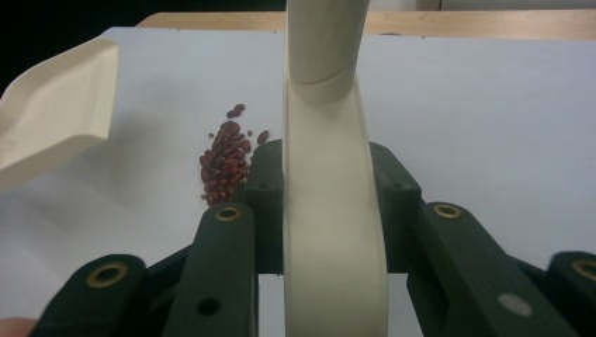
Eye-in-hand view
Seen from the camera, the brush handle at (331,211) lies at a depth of 80 millimeters.
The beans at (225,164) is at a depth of 278 millimeters.
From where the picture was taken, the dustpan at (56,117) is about 268 millimeters away.
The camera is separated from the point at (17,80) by 302 millimeters.
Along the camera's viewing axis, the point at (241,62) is 402 millimeters out.
